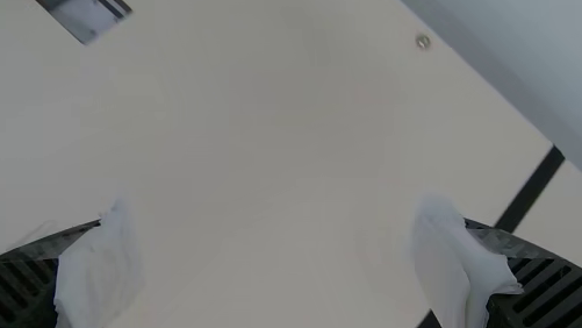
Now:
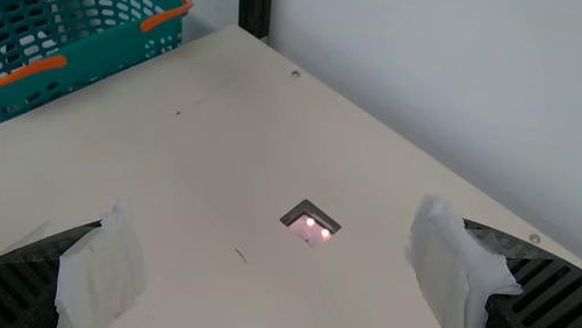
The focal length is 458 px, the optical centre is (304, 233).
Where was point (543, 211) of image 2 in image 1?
[443, 3]
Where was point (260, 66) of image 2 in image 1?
out of view
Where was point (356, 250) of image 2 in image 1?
[149, 50]
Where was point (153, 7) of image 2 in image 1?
out of view
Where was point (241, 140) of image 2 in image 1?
out of view
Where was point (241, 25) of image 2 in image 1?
out of view
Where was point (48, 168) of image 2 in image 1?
out of view
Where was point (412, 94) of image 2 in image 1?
out of view
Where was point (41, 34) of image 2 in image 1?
out of view
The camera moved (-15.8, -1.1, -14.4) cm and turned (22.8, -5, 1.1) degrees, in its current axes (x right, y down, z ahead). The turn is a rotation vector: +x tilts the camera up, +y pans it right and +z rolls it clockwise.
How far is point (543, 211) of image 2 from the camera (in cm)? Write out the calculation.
Same point in image 1: (443, 3)
Lens distortion: small
Without the rotation = (443, 3) rotated by (-22.8, 5, -1.1) degrees = (468, 196)
Shift in x = 468 - 543 = -75 px
Pixels from centre = 468 - 304 = 164 px
Depth = (focal length * move right - pixels from centre * move ahead) / shift = (458 * (-15.8) - 164 * (-14.4)) / (-75) = (-7236.4 - (-2361.6)) / (-75) = -4874.8 / (-75) = 65.0 cm
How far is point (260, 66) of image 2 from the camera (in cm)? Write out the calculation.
Same point in image 1: out of view, so can't triangulate
Estimated depth: about 74.4 cm
